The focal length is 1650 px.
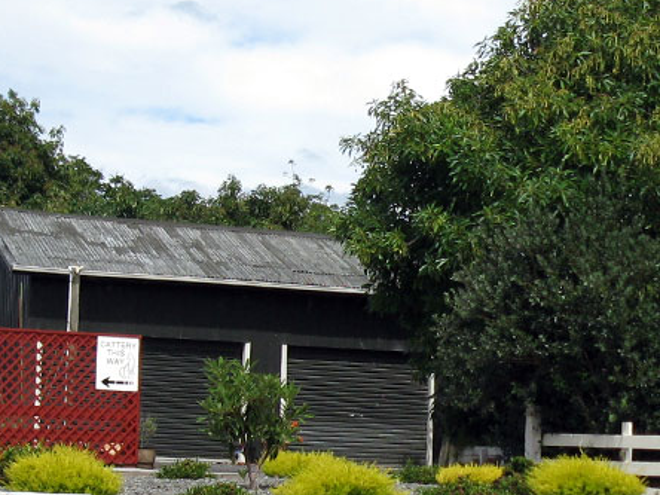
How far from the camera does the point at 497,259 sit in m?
19.4

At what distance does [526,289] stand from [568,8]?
16.3ft

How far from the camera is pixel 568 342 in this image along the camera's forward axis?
18.7 m

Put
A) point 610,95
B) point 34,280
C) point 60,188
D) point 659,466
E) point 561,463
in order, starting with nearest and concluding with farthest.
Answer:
point 561,463
point 659,466
point 610,95
point 34,280
point 60,188

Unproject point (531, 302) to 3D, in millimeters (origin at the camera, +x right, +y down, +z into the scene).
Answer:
(2316, 630, 18842)

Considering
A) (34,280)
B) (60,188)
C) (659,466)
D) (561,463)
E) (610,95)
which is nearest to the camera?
(561,463)

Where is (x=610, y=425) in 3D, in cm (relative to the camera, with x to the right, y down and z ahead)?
(323, 206, 1882)

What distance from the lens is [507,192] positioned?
20.8 meters

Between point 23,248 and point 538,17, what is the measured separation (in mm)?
10449

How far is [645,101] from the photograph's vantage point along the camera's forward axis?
69.7 feet

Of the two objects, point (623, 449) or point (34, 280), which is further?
point (34, 280)

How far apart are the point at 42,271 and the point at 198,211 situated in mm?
23488

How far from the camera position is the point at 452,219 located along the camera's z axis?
21.8m

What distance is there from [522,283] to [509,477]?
278 inches

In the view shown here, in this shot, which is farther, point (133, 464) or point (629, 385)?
point (133, 464)

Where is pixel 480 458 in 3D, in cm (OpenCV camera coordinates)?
(195, 273, 2120)

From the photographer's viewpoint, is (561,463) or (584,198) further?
(584,198)

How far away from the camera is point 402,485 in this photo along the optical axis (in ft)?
42.5

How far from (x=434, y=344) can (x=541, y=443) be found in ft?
12.7

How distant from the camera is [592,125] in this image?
20.9 meters

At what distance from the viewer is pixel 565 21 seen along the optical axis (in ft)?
72.2

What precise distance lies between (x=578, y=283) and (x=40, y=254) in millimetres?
12309

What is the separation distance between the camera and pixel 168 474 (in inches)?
484
